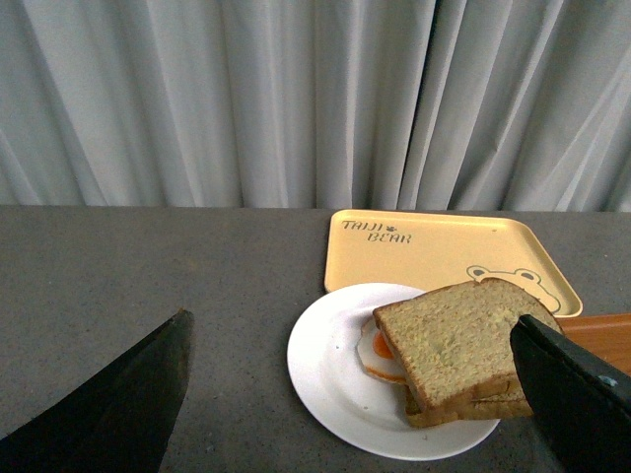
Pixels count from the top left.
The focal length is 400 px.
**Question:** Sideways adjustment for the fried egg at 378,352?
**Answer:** right by 5.2 centimetres

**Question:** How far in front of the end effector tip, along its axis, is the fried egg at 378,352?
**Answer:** about 19.9 centimetres

